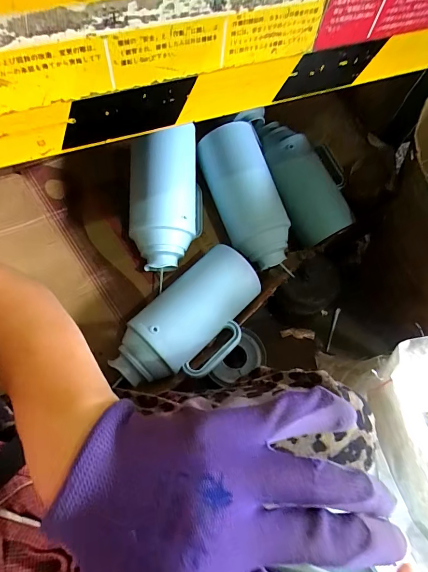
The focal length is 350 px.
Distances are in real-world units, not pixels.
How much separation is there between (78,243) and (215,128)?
1.357 feet

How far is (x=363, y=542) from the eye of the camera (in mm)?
156

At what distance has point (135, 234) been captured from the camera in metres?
0.73

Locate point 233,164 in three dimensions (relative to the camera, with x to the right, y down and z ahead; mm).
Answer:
(43, -272, 779)

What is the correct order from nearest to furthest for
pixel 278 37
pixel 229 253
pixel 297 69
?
pixel 278 37 → pixel 297 69 → pixel 229 253

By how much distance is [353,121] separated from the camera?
880mm

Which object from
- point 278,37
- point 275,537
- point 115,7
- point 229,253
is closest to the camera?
point 275,537

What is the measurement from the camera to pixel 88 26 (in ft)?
0.81

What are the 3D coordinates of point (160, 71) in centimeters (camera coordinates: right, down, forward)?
(-4.6, -18.3, 29.5)

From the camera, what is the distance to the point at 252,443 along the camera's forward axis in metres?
0.17

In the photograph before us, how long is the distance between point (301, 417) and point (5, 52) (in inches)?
11.94

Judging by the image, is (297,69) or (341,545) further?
(297,69)

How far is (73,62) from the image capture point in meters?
0.26

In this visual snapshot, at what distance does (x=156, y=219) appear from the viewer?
720mm

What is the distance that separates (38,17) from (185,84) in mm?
125

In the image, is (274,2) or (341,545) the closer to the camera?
(341,545)

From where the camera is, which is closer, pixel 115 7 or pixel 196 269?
pixel 115 7

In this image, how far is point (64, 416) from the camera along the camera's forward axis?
0.19 metres

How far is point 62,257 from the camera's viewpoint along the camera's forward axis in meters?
0.79

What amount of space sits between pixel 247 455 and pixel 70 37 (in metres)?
0.30

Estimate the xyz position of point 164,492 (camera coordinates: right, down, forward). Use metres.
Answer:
(-0.022, 0.090, 0.151)

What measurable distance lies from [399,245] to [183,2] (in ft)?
2.37

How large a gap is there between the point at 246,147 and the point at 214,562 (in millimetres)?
755
